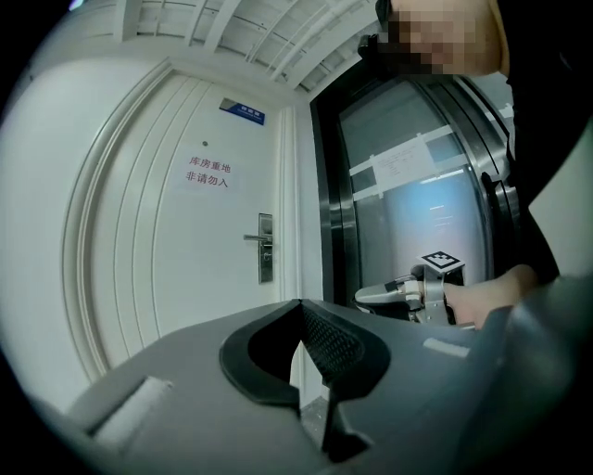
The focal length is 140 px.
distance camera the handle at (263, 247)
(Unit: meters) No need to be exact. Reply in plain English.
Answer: Looking through the camera, the handle at (263, 247) is about 0.64m away.
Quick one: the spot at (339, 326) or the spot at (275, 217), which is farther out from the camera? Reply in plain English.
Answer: Comparing the spot at (339, 326) and the spot at (275, 217), the more distant object is the spot at (275, 217).
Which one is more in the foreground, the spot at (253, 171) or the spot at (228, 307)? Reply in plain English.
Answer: Between the spot at (228, 307) and the spot at (253, 171), the nearer to the camera turns out to be the spot at (228, 307).
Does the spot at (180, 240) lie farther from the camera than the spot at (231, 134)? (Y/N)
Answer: N
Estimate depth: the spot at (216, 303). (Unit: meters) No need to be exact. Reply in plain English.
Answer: In this image, the depth of the spot at (216, 303) is roughly 0.47m.
